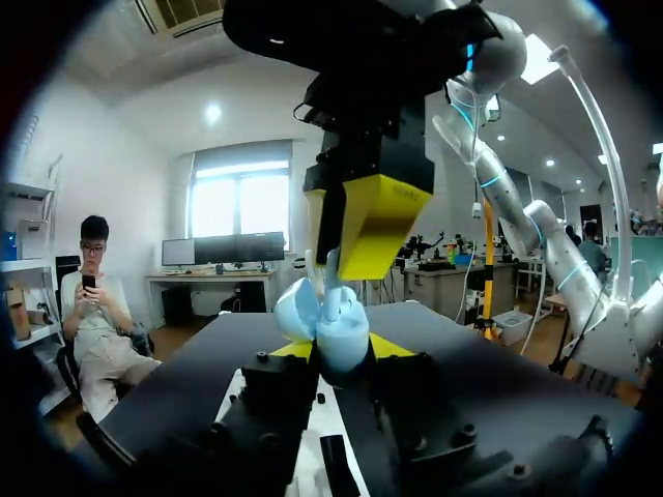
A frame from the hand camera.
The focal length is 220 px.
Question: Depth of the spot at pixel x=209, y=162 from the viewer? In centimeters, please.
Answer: about 255.3 cm

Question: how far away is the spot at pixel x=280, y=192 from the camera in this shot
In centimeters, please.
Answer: about 276.0 cm

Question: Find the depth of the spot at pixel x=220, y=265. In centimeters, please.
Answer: about 208.3 cm

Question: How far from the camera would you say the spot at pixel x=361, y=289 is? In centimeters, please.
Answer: about 244.5 cm

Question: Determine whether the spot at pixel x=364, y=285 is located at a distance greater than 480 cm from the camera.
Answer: no

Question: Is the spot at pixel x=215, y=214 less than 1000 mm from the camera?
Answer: no

